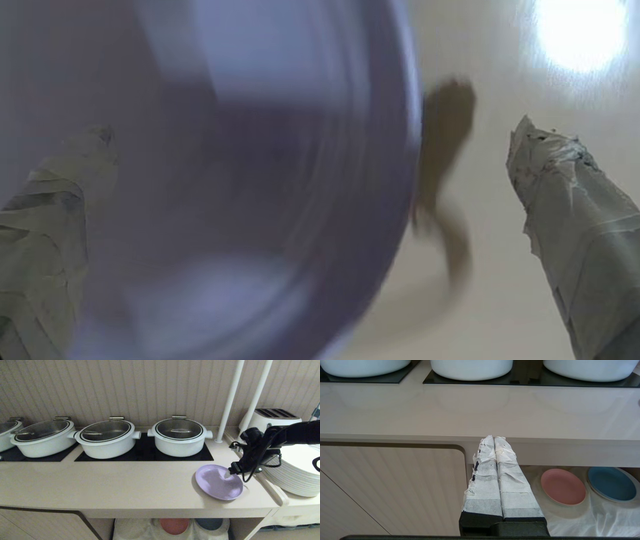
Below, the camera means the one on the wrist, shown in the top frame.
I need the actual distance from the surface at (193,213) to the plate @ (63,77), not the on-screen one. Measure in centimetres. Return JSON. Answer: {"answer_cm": 5.2}
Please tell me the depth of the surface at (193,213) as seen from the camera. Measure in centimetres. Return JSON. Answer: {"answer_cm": 15.9}
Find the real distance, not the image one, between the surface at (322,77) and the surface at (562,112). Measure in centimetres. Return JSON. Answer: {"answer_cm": 6.0}
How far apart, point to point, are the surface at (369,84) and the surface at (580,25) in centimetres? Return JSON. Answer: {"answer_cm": 5.0}
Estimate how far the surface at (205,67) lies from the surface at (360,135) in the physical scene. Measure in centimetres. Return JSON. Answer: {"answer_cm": 4.3}
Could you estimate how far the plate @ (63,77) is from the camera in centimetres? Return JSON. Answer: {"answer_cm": 14.4}
